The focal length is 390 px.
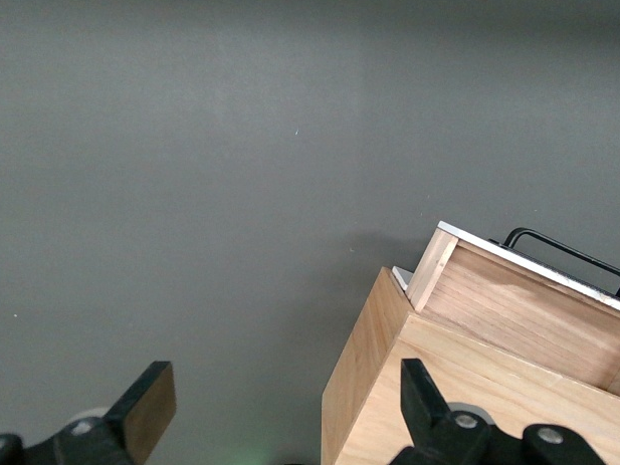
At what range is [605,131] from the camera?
584mm

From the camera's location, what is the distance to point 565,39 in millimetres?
563

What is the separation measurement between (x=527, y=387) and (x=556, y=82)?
43.9 cm

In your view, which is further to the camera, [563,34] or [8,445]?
[563,34]

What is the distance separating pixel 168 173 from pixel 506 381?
1.817 feet

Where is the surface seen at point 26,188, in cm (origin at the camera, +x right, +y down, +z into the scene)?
(-46.2, -7.2, 63.5)

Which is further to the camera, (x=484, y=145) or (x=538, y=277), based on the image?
(x=484, y=145)

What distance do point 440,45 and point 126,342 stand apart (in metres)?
0.705

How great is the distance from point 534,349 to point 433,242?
0.664 ft

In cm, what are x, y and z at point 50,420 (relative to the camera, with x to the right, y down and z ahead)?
(-48.1, 34.9, 71.5)

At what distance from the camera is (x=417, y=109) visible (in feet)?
1.932

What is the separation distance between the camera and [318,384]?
0.680 metres

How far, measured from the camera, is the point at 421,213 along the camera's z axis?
0.617 metres

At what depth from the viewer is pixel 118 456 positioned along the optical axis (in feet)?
0.295

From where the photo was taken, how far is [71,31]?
0.588 m

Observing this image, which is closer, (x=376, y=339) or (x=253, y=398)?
(x=376, y=339)

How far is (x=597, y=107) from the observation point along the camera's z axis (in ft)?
1.897

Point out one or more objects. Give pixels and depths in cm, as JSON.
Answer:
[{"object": "oak box", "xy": [391, 394], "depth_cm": 44.6}, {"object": "pulled-out drawer", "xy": [531, 304], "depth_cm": 50.1}]
